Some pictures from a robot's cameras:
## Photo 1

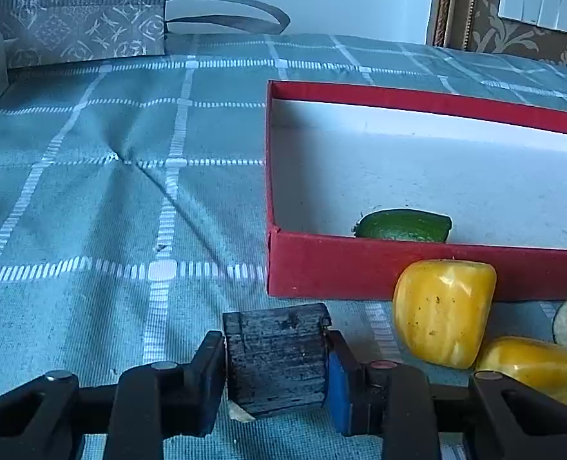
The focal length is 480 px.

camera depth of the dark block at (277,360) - 0.133 meters.
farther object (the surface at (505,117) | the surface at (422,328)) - The surface at (505,117).
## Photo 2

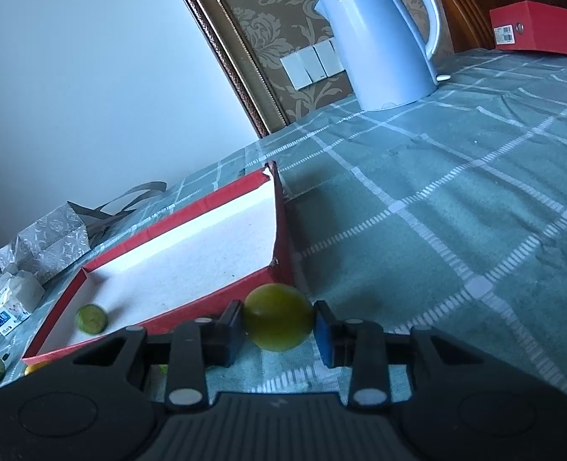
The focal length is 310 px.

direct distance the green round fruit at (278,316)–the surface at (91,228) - 0.623 meters.
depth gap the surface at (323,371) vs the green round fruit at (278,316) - 0.023 meters.
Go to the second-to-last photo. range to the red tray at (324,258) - 0.186 meters.
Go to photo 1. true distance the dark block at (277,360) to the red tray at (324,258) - 0.061 meters.
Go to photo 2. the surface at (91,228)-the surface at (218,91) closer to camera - The surface at (91,228).
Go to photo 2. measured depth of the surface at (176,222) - 0.370 meters.
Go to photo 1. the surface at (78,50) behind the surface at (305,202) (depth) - 0.173 meters.
